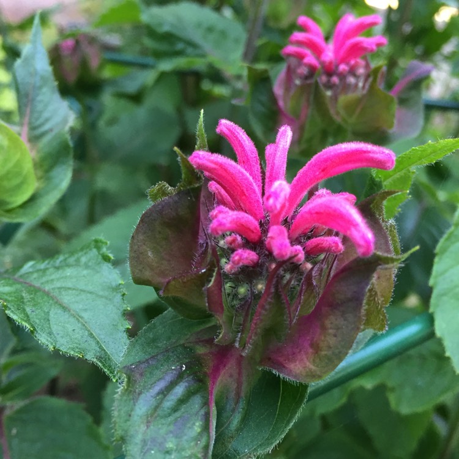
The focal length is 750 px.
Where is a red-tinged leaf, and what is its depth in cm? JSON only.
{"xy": [325, 326], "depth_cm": 14.7}
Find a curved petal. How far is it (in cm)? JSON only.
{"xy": [336, 166], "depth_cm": 16.1}
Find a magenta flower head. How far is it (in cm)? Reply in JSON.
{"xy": [336, 52], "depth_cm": 24.6}
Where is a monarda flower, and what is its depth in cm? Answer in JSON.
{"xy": [271, 253], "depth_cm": 15.8}
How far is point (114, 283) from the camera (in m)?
0.179
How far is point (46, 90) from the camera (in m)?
0.217
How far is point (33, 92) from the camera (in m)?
0.216
